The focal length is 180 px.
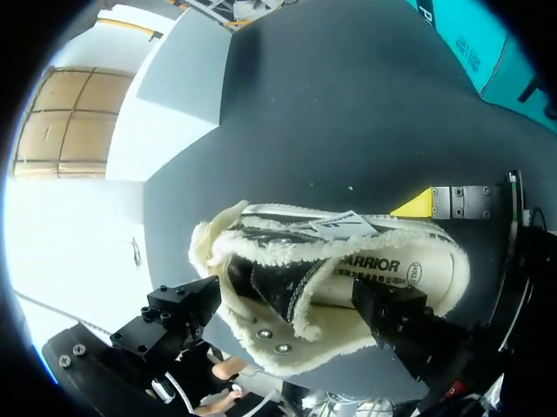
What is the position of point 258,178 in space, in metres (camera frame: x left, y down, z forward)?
(0.035, -0.043, 0.205)

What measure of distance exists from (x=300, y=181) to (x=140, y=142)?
278 mm

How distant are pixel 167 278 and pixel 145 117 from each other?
35.3 centimetres

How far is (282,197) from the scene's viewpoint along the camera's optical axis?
0.621 ft

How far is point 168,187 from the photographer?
325 millimetres

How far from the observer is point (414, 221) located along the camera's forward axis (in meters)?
0.108

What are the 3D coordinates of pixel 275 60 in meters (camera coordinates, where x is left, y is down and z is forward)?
(0.019, -0.223, 0.192)

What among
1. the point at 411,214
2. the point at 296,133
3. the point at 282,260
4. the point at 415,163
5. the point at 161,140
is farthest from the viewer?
the point at 161,140

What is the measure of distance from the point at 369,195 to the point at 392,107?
0.091 m

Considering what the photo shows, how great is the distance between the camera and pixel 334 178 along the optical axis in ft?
0.532

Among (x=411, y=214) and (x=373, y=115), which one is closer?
(x=411, y=214)

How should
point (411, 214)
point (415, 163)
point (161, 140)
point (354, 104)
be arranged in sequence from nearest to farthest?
point (411, 214)
point (415, 163)
point (354, 104)
point (161, 140)

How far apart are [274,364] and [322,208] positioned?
134mm

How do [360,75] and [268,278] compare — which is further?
[360,75]

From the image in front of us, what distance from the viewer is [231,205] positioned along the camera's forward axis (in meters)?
0.227

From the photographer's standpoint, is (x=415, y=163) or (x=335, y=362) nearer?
(x=415, y=163)

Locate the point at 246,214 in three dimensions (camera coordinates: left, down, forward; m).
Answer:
(0.035, -0.002, 0.153)

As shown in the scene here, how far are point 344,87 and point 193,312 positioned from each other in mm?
225

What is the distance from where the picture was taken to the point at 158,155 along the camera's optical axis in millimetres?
285

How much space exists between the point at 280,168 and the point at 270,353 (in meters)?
0.167

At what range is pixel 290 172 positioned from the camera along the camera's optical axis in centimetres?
18.4

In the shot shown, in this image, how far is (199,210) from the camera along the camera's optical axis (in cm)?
26.3

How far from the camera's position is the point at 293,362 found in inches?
3.02
